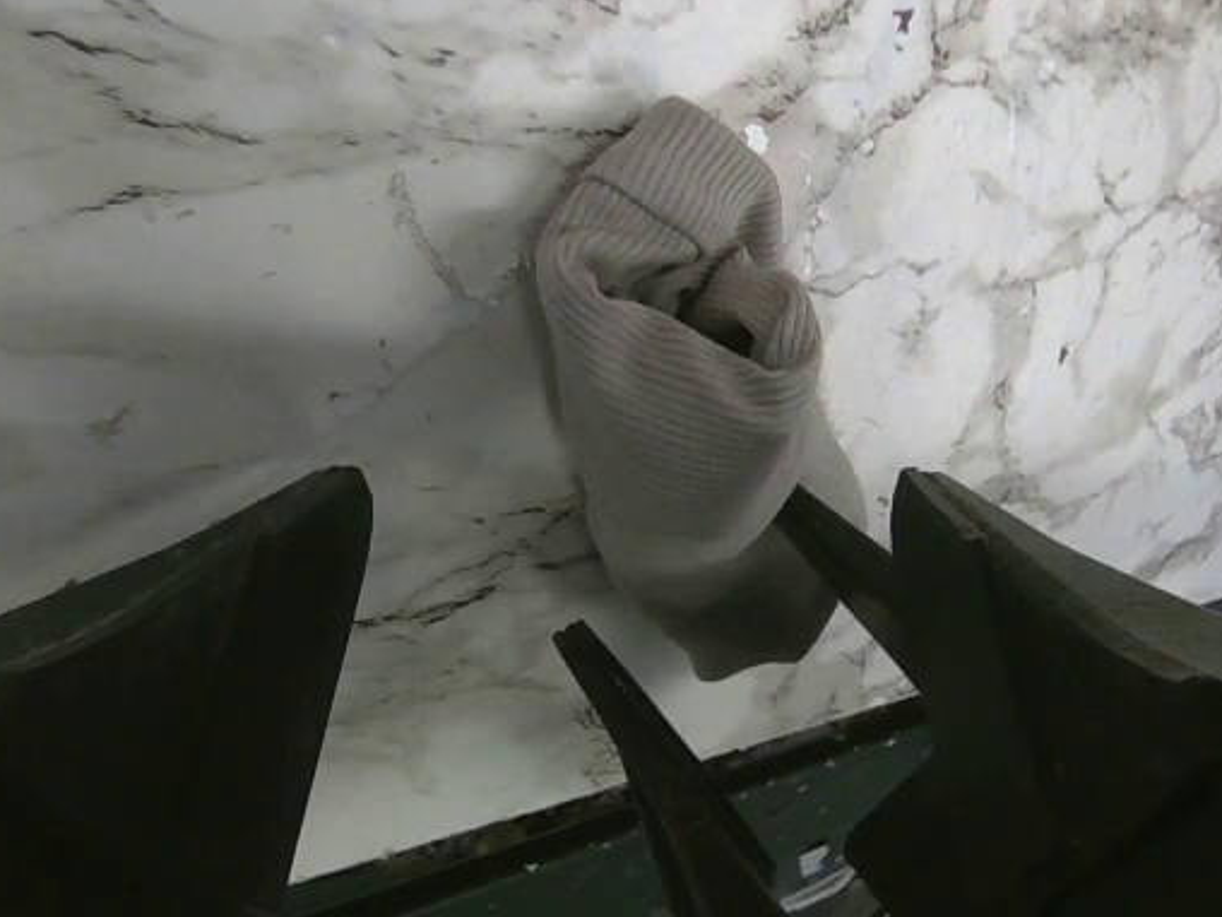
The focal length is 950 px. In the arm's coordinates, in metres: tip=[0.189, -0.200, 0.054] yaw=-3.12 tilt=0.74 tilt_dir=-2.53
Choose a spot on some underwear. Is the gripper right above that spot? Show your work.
Underwear: at (686, 434)
Spot straight below the gripper: (493, 382)
Gap right in the picture ≈ 0.011 m
Gap up in the picture ≈ 0.006 m, ignoring height (the point only appears below the landing spot because of the viewpoint)
Picture right, in the arm's axes = (cos(yaw), sin(yaw)) = (cos(-3.12), sin(-3.12)) = (-1.000, -0.022)
Picture up, in the arm's axes = (-sin(yaw), cos(yaw)) = (0.022, -1.000)
Move = gap right × picture right + gap up × picture up = 0.011 × (-1.000, -0.022) + 0.006 × (0.022, -1.000) = (-0.011, -0.006) m
New position = tip + move = (0.189, -0.200) + (-0.011, -0.006) = (0.178, -0.206) m
Distance to move = √((-0.011)² + (-0.006)²) = 0.013 m
Lined up (within 0.02 m)? 0.013 < 0.02, so yes
